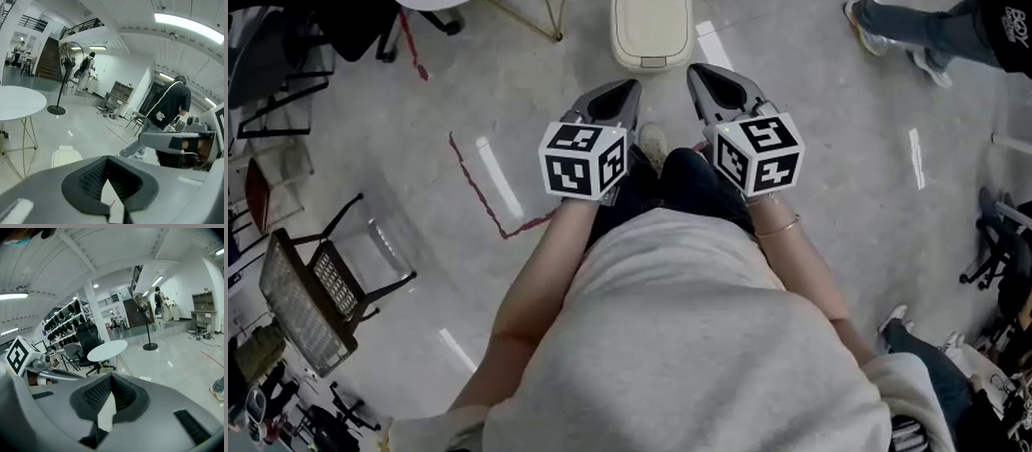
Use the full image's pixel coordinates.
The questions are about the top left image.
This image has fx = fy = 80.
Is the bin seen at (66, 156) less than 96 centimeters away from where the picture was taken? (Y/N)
Y.

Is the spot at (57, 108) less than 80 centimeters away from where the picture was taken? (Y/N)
N.

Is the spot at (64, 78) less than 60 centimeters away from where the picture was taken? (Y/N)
N.

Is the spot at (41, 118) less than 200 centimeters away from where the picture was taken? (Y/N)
Y.

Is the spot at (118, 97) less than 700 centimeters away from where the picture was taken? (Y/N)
Y.

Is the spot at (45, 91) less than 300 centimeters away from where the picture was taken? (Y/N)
Y.

